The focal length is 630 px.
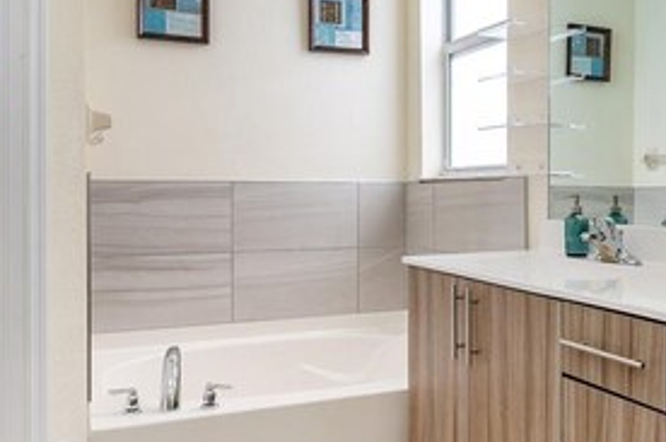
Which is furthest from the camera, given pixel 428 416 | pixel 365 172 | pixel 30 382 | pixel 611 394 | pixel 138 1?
pixel 365 172

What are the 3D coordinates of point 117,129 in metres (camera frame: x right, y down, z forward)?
(-0.88, -0.38, 2.51)

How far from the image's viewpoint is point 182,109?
2601 mm

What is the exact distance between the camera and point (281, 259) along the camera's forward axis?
2760 millimetres

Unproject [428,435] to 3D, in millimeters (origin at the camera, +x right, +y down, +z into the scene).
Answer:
(276, 620, 1886)

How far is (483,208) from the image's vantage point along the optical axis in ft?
8.01

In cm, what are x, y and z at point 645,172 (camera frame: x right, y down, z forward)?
(90, -15, 182)

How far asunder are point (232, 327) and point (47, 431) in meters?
1.21

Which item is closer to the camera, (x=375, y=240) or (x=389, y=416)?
(x=389, y=416)

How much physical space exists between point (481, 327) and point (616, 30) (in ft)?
3.38

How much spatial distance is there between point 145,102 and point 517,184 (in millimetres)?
1509

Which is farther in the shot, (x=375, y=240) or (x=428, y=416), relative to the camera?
(x=375, y=240)

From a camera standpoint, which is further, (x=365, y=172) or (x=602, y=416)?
(x=365, y=172)

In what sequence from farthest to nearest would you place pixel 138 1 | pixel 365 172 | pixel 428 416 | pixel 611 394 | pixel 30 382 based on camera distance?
pixel 365 172
pixel 138 1
pixel 428 416
pixel 30 382
pixel 611 394

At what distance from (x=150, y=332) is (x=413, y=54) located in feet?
5.60

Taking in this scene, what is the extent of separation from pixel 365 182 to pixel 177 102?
3.05 feet

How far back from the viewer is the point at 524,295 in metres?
1.44

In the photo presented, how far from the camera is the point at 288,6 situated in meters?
2.73

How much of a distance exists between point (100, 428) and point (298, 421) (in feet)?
1.81

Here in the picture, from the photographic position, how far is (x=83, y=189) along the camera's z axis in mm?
1609

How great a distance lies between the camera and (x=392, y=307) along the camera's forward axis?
9.79ft

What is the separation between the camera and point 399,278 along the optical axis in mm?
2994

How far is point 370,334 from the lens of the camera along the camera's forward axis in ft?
9.13
